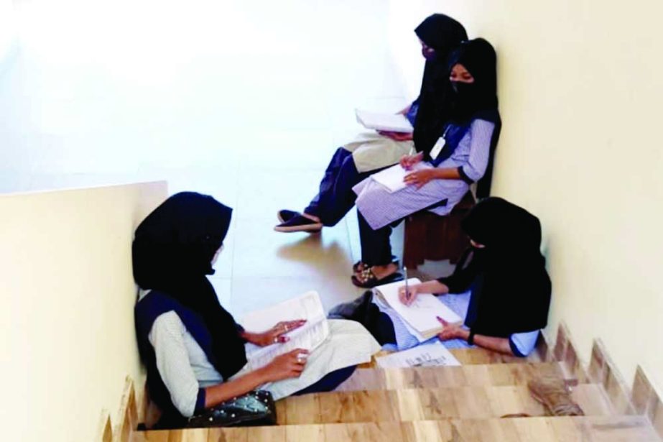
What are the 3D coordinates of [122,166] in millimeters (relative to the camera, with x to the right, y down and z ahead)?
(-1200, -313, 4898)

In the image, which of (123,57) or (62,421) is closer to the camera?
(62,421)

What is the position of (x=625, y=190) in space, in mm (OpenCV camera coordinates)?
(844, -87, 2451)

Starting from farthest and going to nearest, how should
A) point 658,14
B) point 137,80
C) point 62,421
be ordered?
point 137,80 > point 658,14 > point 62,421

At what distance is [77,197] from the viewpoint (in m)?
1.96

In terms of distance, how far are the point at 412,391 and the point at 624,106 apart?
1100mm

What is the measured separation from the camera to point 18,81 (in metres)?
6.01

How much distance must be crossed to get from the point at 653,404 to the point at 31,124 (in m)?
4.30

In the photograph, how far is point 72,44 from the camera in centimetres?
677

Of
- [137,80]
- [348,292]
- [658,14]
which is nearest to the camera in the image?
[658,14]

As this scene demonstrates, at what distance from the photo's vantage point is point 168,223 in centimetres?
262

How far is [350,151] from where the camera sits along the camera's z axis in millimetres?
4293

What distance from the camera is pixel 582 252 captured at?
2801mm

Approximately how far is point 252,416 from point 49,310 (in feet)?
3.23

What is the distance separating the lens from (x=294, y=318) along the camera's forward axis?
124 inches

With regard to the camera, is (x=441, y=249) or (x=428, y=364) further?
(x=441, y=249)

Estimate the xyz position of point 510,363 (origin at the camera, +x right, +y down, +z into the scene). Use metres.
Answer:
(0.65, 0.52, 3.11)

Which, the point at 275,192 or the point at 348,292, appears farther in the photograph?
the point at 275,192

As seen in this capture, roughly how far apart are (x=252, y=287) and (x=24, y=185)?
5.06ft

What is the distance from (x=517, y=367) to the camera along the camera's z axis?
3016mm

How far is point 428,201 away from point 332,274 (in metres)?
0.60

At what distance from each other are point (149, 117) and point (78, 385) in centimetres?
381

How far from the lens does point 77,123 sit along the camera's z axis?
5.41m
